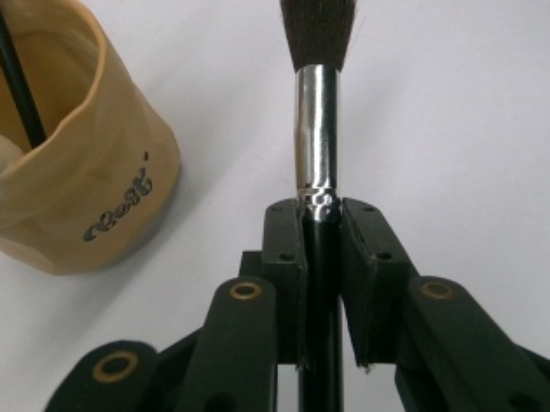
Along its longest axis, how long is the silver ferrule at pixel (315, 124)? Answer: 3.8 cm
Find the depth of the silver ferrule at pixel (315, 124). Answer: 9.0 cm
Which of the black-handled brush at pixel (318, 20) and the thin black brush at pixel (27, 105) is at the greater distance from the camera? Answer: the thin black brush
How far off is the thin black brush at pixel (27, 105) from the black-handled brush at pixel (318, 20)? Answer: 10.5 cm
